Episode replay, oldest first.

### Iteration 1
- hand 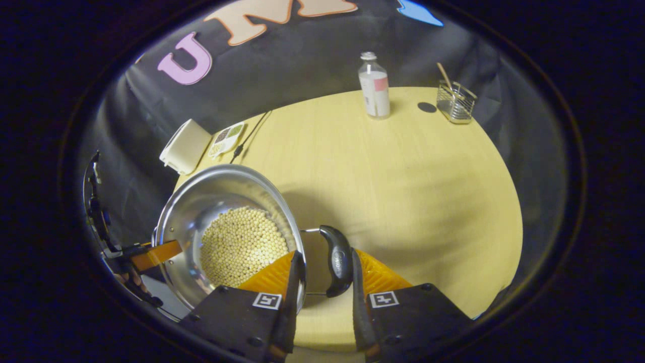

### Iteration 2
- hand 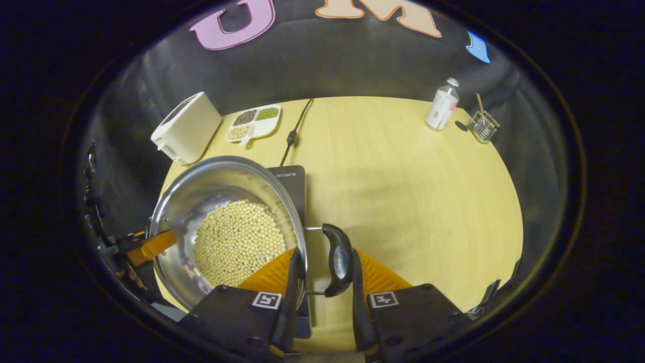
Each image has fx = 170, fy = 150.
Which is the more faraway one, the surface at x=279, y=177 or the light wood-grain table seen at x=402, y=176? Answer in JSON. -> {"estimate": "light wood-grain table seen at x=402, y=176"}
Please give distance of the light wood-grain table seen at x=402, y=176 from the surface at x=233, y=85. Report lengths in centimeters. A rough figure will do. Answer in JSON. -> {"estimate_cm": 57}
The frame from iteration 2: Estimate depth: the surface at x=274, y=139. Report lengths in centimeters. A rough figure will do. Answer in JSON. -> {"estimate_cm": 38}
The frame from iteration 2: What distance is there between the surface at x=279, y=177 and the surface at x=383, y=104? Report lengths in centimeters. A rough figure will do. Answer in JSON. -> {"estimate_cm": 43}
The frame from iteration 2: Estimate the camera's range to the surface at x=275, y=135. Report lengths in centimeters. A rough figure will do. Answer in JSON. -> {"estimate_cm": 39}
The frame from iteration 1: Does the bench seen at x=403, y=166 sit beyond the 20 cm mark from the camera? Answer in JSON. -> {"estimate": true}
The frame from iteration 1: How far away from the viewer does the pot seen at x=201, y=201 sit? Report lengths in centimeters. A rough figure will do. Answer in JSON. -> {"estimate_cm": 21}
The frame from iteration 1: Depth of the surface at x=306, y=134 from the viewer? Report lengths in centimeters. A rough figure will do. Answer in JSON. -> {"estimate_cm": 41}
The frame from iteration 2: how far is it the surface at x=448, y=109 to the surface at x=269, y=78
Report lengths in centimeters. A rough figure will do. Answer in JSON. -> {"estimate_cm": 52}
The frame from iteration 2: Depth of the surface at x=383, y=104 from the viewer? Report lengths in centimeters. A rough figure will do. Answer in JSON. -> {"estimate_cm": 44}
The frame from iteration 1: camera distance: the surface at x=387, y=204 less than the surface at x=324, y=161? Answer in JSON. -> {"estimate": true}
